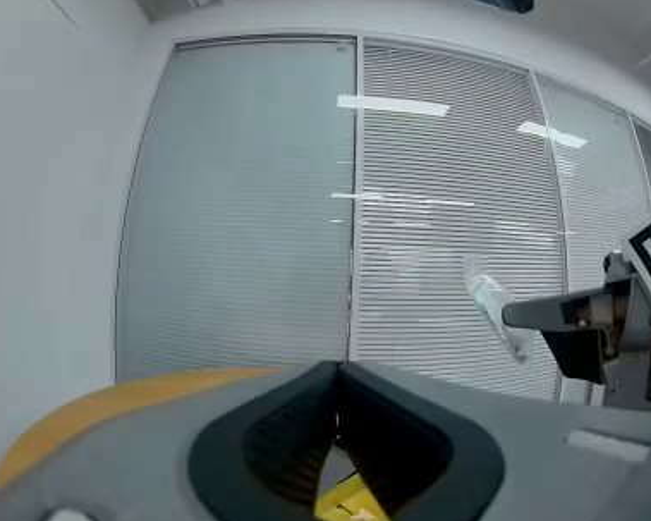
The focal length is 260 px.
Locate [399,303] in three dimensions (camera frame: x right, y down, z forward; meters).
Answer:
(0.281, 0.167, 0.966)

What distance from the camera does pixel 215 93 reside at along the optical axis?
1002 millimetres

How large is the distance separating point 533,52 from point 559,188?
35.84 inches

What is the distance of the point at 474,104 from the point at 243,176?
3.681ft

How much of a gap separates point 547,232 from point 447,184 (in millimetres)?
558

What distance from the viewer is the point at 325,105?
1.004 m

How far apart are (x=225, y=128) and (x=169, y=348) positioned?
0.955 meters

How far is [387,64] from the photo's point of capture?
1.007m

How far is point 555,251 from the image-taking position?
0.969 metres

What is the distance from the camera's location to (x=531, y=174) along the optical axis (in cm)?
98.4

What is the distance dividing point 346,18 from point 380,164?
0.860 m

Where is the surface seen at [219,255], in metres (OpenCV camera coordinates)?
(-0.417, -0.017, 0.979)

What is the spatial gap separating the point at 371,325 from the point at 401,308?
0.426 feet

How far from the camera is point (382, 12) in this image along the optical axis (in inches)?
39.84

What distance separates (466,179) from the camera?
0.984 m

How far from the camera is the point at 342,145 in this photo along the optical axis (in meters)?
0.998

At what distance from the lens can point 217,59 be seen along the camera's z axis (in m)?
1.009

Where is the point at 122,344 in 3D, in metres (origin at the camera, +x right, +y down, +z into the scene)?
(-0.887, 0.381, 0.962)
